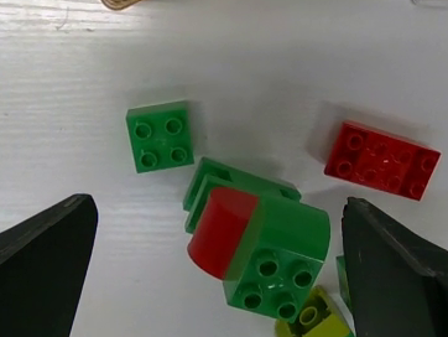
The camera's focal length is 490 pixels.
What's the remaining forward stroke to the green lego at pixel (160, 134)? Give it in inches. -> 3.5 inches along the approach axis.
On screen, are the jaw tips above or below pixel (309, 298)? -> The jaw tips appear above pixel (309, 298) in the photo.
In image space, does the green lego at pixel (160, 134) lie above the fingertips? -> Yes.
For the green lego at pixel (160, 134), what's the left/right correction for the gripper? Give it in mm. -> It's 31 millimetres to the left.
